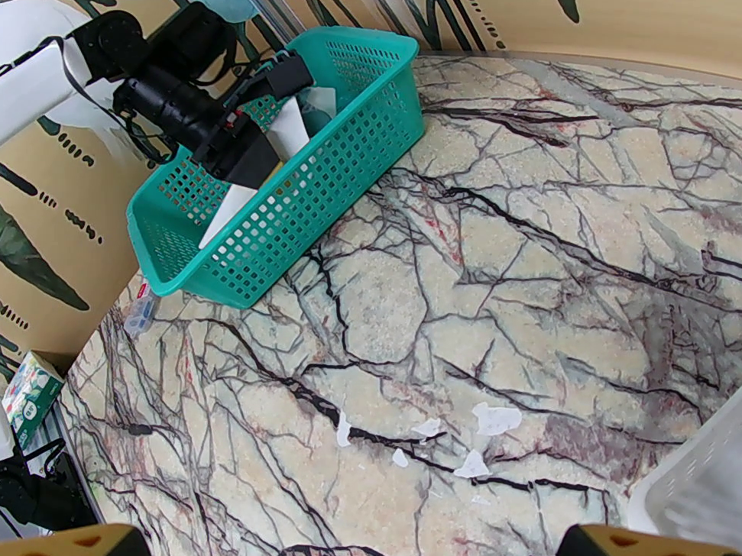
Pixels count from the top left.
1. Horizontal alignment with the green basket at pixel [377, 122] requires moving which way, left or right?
right
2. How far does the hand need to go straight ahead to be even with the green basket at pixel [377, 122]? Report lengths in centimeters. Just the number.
43.7
